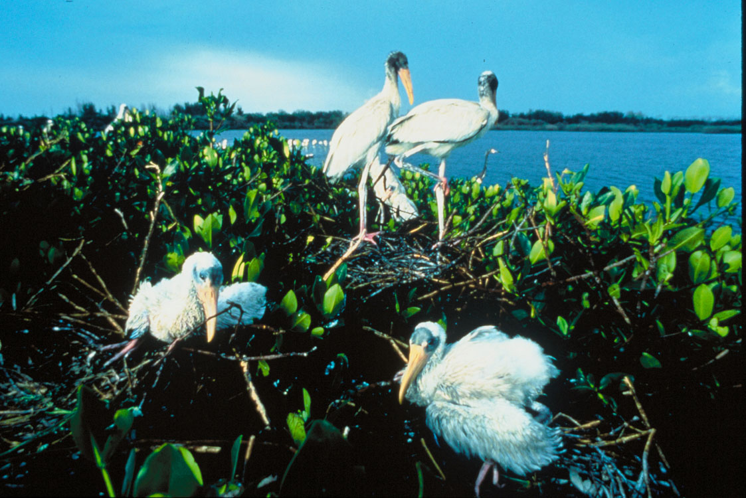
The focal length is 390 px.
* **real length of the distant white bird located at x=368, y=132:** 101 cm
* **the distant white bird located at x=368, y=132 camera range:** 203 cm
